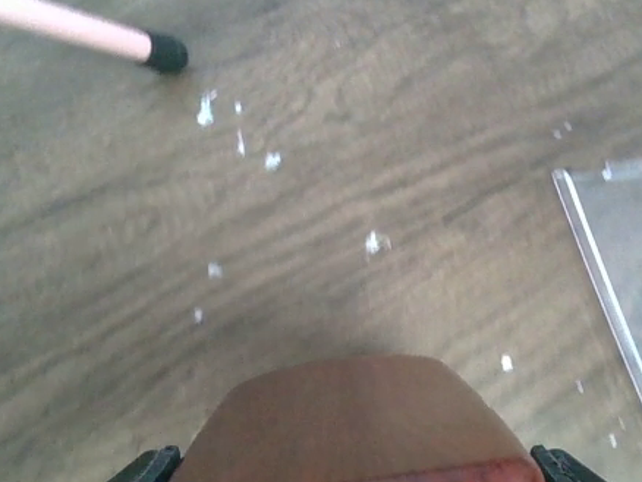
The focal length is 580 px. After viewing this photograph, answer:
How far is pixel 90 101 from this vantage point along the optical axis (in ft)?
1.015

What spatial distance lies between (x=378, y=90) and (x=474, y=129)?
5.5 cm

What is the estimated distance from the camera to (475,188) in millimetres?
292

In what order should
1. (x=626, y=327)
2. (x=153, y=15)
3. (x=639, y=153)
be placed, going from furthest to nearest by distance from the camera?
(x=153, y=15) → (x=639, y=153) → (x=626, y=327)

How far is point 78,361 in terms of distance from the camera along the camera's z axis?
262mm

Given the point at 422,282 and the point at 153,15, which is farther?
the point at 153,15

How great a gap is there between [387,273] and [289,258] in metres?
0.048

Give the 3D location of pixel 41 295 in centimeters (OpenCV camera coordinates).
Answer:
(-13.0, 2.5, 27.2)

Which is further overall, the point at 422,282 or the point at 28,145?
the point at 28,145

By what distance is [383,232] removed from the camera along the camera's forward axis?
0.930 ft

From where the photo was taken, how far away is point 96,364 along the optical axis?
0.261 metres

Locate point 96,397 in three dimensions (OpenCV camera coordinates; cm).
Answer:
(-9.9, 7.0, 25.6)

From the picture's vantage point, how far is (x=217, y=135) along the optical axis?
30.2cm

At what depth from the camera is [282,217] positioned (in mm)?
286

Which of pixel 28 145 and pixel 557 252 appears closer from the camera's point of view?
pixel 557 252

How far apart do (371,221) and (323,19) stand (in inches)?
4.90

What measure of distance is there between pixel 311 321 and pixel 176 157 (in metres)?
0.109

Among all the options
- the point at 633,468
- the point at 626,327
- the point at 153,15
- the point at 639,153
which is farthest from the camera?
the point at 153,15

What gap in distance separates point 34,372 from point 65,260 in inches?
2.11

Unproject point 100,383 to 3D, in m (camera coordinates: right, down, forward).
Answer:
(-0.098, 0.064, 0.258)

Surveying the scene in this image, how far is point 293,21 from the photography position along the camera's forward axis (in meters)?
0.328

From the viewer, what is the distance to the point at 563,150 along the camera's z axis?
0.300m

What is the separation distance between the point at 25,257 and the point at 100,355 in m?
0.062
